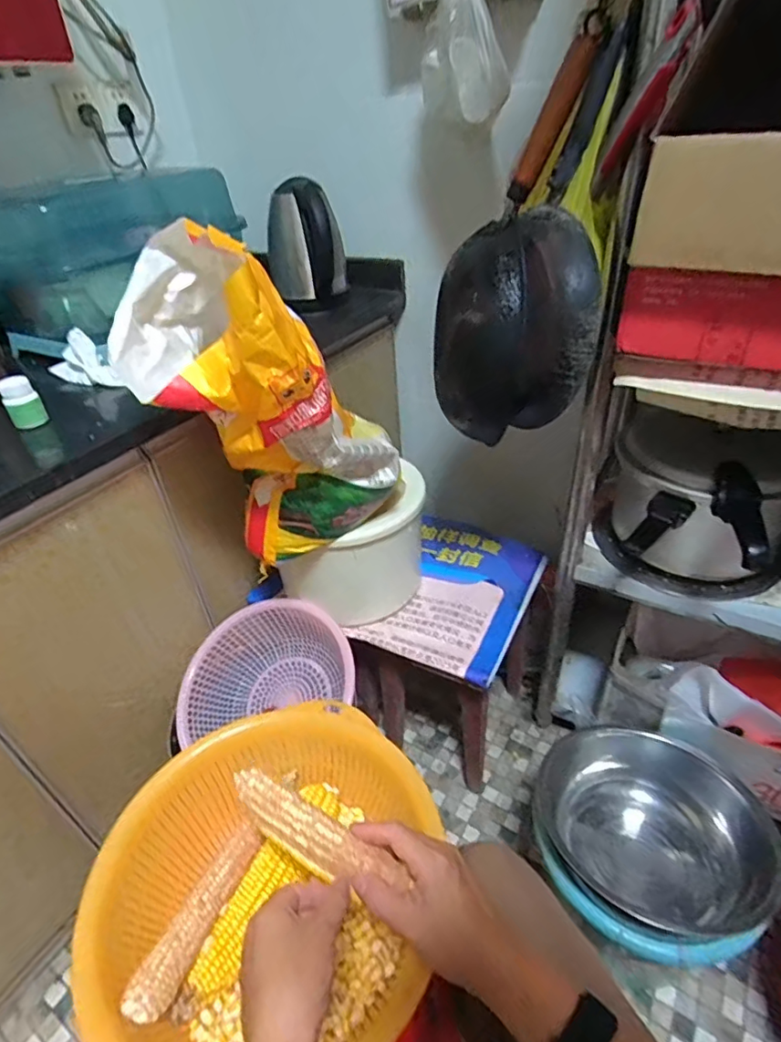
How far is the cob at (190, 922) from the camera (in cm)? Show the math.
Opposite edges: (255, 826), (133, 1022)
Real size ≈ 20.6 cm
Size in pixels = sqrt((255 - 133)^2 + (1022 - 826)^2) = 231 px
Focal length ≈ 540 px
Distance = focal length * real size / size in pixels = 540 * 20.6 / 231 = 48.2 cm
